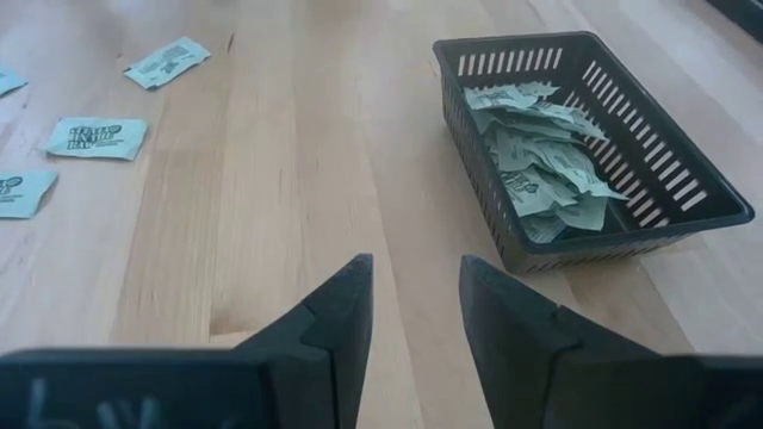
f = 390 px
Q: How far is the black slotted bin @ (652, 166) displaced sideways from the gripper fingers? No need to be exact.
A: 14cm to the right.
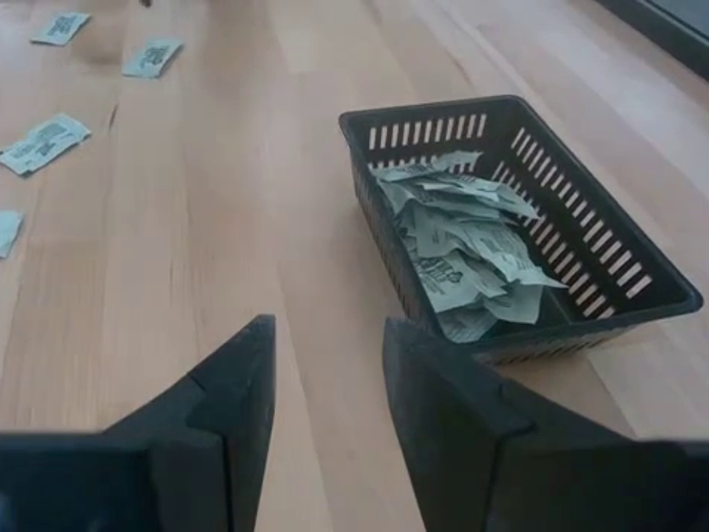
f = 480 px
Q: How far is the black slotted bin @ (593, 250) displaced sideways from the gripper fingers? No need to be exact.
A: 14cm to the right.
